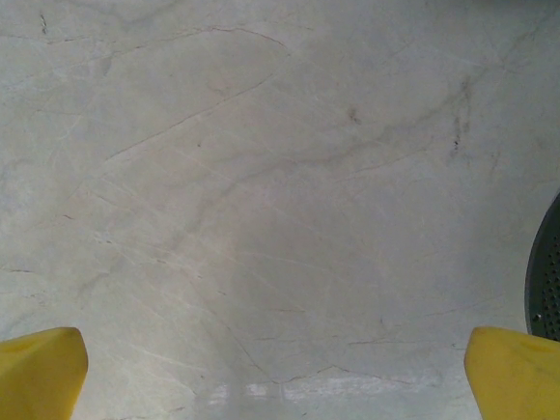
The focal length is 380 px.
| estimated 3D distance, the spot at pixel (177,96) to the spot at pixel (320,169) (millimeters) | 89 |
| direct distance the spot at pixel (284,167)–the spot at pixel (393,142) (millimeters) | 61 |
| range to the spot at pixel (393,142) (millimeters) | 208 |
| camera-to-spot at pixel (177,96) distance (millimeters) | 208 |
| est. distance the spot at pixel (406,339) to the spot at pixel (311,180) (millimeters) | 106 |
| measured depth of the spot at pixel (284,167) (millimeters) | 211 |
